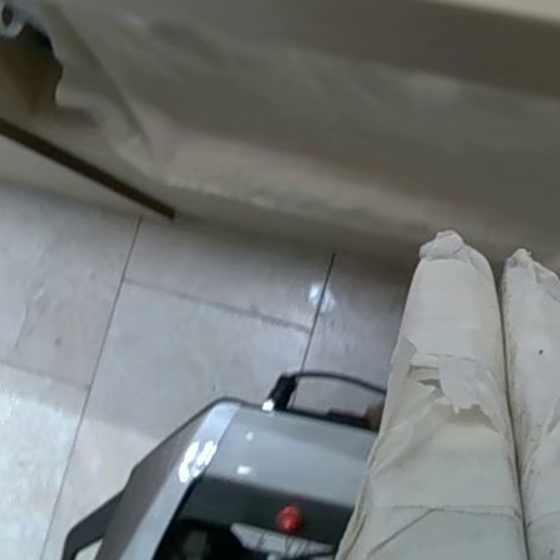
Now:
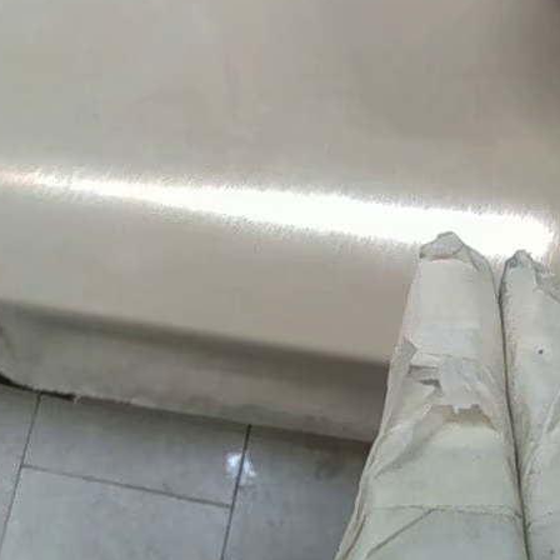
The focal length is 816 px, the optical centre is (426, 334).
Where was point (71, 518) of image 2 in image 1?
[166, 329]
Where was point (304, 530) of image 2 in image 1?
[376, 356]
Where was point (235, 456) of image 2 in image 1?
[317, 287]
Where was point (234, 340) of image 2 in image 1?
[472, 15]
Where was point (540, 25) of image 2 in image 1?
out of view
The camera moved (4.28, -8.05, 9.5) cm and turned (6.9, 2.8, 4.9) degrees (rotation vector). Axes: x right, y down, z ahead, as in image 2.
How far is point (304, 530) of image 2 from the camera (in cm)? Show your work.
Same point in image 1: (376, 356)
Lens distortion: small
With the camera's turn undone = (376, 356) rotated by (-6.9, -2.8, -4.9) degrees = (341, 461)
Parallax in y = 461 - 530 = -69 px
Pixels from centre = 461 - 334 = 127 px
Depth = (focal length × move down - pixels from centre × move ahead) / parallax = (816 × (-8.05) - 127 × 9.5) / (-69) = (-6568.8 - 1206.5) / (-69) = -7775.3 / (-69) = 112.7 cm
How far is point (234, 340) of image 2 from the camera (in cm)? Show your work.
Same point in image 1: (472, 15)
Lens distortion: small
With the camera's turn undone = (472, 15) rotated by (-6.9, -2.8, -4.9) degrees = (409, 123)
Parallax in y = 123 - 340 = -217 px
Pixels from centre = 123 - 334 = -211 px
Depth = (focal length × move down - pixels from centre × move ahead) / parallax = (816 × (-8.05) - (-211) × 9.5) / (-217) = (-6568.8 - (-2004.5)) / (-217) = -4564.3 / (-217) = 21.0 cm
